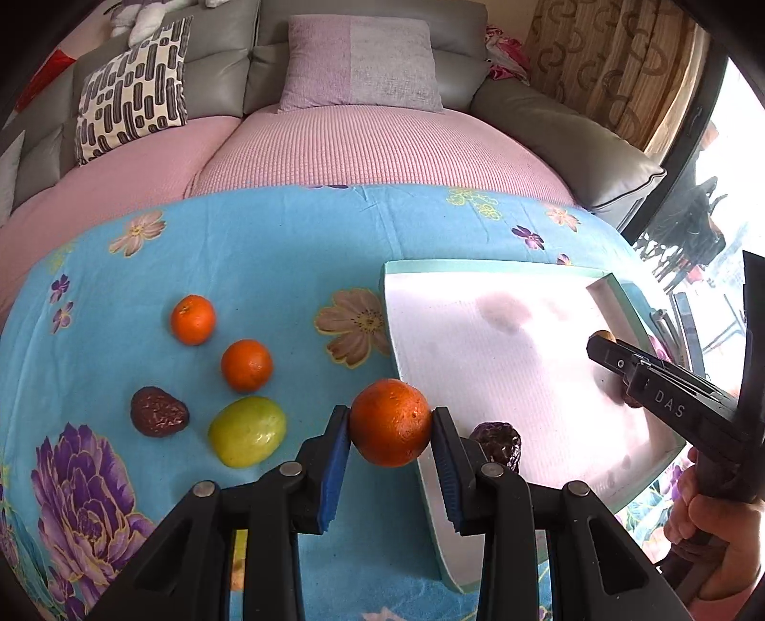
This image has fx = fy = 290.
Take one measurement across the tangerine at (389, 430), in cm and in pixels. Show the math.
Actual size ~ 3.5 cm
Edge pixels: (386, 466), (394, 379)
Apparent size = sqrt((394 - 386)**2 + (466 - 379)**2) = 87 px
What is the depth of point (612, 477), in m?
0.177
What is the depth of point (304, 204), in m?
0.292
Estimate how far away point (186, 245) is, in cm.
24.2
